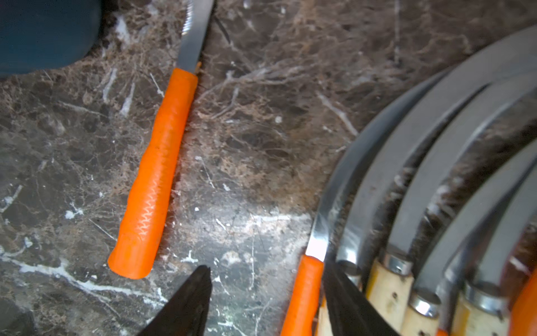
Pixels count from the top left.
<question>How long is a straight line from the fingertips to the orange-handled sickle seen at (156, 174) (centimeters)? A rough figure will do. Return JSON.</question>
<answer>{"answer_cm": 9}</answer>
